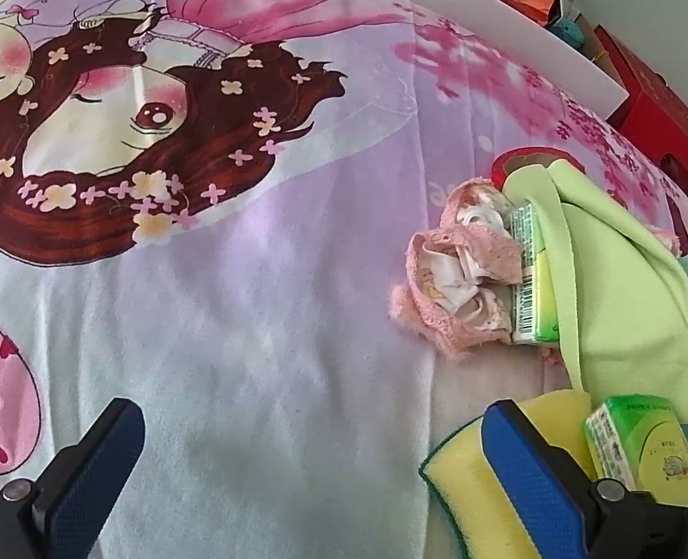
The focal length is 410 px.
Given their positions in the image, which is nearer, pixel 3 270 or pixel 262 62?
pixel 3 270

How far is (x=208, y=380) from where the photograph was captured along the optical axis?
0.429ft

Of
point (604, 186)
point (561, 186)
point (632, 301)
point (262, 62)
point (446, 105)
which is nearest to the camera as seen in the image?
point (632, 301)

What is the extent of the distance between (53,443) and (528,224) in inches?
8.16

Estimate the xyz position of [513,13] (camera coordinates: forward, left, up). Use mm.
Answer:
(336, -181, 274)

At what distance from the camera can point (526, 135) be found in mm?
275

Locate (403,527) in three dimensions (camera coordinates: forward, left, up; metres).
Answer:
(0.128, -0.023, -0.088)

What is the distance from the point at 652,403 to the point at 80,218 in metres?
0.242

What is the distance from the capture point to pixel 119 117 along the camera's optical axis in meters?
0.165

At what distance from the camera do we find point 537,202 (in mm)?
168

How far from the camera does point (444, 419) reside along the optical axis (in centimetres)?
15.3

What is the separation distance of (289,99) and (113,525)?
0.686 feet

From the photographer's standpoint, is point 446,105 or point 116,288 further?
point 446,105

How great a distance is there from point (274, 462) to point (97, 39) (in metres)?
0.243

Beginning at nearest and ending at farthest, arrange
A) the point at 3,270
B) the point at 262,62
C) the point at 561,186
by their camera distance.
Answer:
the point at 3,270 < the point at 561,186 < the point at 262,62

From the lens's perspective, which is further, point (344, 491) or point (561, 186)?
point (561, 186)

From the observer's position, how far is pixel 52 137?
14.9 centimetres

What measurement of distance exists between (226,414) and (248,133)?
0.421 ft

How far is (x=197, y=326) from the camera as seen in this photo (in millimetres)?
138

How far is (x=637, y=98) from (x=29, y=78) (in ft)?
2.016

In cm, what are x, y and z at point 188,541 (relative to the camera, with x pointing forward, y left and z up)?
(10.5, 4.8, -8.3)

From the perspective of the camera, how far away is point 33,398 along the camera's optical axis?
10.6 cm

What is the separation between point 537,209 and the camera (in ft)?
0.545
